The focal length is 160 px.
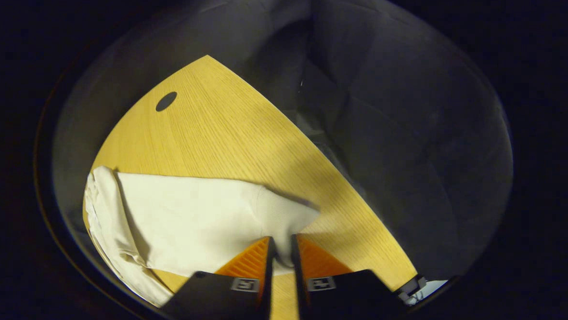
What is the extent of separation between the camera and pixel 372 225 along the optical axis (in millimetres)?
131

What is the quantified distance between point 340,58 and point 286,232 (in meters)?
0.449

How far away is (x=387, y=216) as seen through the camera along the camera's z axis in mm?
533

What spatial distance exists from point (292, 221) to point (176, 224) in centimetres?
14.2

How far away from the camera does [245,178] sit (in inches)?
6.27

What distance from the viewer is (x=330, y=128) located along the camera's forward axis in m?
0.593

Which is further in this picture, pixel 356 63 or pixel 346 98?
pixel 346 98

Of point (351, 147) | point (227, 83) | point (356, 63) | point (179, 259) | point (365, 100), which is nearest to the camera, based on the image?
point (179, 259)

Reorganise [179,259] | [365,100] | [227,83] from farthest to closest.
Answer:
[365,100] → [227,83] → [179,259]

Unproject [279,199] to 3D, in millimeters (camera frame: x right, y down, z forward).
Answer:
(-4, 42, 143)

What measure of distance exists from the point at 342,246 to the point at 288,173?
0.107 meters

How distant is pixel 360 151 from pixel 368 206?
434mm

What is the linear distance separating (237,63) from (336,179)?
438 millimetres

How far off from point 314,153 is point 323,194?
51 millimetres

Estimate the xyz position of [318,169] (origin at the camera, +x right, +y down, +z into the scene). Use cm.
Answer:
(3.6, 1.1, 15.8)

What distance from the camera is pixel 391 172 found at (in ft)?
1.434

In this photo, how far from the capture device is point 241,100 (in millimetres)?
200

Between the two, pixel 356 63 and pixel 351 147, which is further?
pixel 351 147

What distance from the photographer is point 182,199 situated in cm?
15.1

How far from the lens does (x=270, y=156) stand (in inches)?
6.56

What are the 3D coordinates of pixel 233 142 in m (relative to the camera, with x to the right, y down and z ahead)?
(-0.060, -0.024, 0.176)

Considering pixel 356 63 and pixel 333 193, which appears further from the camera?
pixel 356 63

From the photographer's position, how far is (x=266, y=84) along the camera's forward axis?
49.0 cm
